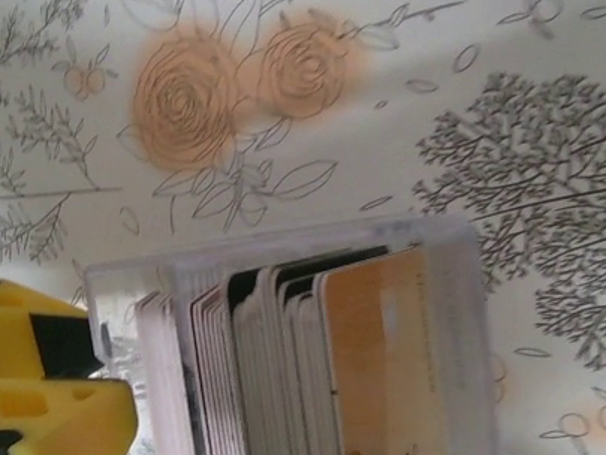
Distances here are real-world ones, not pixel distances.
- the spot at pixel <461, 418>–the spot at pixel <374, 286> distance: 53 mm
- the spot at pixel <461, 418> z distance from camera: 138 mm
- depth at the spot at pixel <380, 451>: 100 mm
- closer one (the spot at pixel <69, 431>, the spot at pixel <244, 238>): The spot at pixel <69, 431>
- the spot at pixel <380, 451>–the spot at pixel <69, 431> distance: 64 mm
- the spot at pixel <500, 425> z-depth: 150 mm
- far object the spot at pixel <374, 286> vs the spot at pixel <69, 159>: The spot at pixel <69, 159>
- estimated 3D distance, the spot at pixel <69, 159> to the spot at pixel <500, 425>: 165 mm
